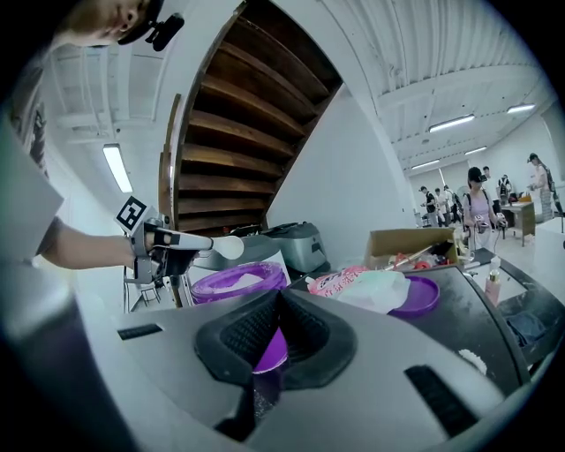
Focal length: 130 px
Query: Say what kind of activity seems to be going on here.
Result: Handling tabletop objects with hand-held grippers
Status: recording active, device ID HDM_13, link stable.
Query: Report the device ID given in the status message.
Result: HDM_13
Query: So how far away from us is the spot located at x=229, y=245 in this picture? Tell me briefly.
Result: The spot located at x=229, y=245 sits about 254 mm away.
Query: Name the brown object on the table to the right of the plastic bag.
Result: An open cardboard box
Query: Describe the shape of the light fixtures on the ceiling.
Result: They are long, thin and straight.
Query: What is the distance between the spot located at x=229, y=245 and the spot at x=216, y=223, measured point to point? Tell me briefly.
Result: Looks like 1578 mm.
